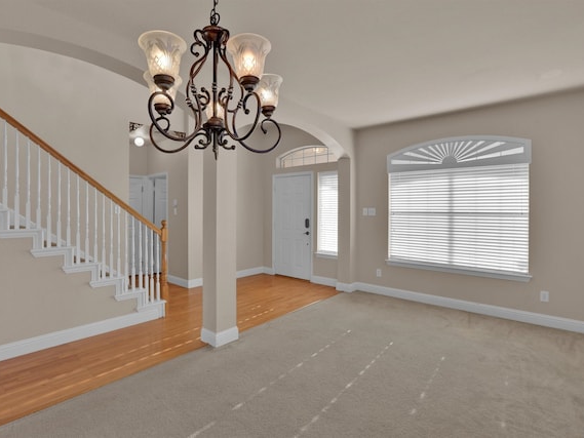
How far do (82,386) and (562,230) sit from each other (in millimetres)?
4906

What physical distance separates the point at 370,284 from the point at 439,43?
11.9 feet

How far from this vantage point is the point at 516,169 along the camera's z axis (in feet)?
13.0

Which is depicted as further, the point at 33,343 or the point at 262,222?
the point at 262,222

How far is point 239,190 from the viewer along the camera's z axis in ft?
20.9

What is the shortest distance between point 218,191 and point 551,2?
2.82 metres

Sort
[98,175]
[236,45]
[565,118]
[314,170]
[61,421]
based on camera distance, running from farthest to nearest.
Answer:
[314,170], [98,175], [565,118], [61,421], [236,45]

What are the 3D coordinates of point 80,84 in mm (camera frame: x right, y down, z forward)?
(-2779, -1766, 4287)

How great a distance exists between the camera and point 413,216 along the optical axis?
483cm

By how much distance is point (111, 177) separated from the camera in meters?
4.54

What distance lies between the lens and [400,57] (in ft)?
9.39

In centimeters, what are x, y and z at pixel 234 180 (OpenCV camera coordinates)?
(-59, -40, 334)

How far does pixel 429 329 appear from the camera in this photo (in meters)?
3.71

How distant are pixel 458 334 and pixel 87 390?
3.49 meters

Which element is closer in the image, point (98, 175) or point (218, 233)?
point (218, 233)

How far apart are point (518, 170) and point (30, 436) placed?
16.6 ft

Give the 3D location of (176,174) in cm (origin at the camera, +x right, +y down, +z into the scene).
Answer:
(-204, -77, 575)

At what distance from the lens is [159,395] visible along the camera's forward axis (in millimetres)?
2355

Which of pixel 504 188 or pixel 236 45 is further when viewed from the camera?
pixel 504 188

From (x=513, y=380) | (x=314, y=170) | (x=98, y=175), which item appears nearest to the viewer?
(x=513, y=380)

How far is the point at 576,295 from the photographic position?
3.69 meters

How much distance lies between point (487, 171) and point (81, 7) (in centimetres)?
439

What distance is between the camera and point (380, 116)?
458 cm
